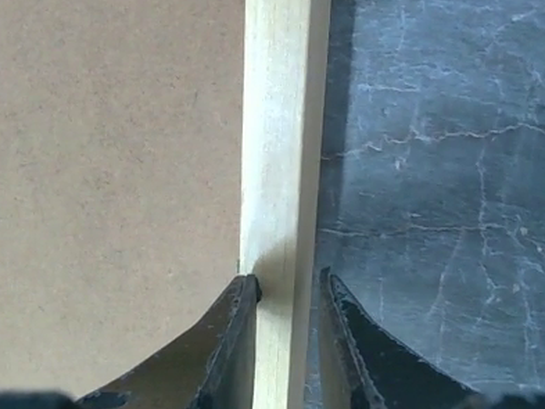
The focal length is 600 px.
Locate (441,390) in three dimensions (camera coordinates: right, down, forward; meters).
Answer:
(0.022, 0.024, 0.076)

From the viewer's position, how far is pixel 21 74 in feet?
0.578

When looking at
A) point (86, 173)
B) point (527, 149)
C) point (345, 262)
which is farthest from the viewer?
point (86, 173)

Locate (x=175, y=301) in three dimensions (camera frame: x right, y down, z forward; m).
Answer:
(-0.029, 0.029, 0.181)

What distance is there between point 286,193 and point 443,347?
2.28 inches

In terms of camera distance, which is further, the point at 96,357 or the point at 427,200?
the point at 96,357

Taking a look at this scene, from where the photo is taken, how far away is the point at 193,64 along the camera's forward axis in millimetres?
157

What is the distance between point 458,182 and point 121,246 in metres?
0.100

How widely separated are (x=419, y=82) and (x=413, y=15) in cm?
1.5

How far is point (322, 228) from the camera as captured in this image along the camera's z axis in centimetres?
15.8

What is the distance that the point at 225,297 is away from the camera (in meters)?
0.124

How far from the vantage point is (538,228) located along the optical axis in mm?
137

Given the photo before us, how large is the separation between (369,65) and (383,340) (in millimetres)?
70

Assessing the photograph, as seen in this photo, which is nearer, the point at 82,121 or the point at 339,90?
the point at 339,90

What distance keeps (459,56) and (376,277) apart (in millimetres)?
59

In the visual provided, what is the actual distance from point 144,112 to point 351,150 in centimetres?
5.9

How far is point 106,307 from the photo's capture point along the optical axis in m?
0.190

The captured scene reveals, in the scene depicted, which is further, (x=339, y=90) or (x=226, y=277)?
(x=226, y=277)

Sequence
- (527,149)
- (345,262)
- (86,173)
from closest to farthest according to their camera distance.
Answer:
(527,149), (345,262), (86,173)

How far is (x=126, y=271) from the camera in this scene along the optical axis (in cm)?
18.4

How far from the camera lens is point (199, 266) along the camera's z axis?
17.5 centimetres

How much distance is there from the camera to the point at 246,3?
14.3 centimetres

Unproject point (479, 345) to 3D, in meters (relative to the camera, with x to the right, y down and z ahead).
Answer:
(0.053, 0.036, 0.151)
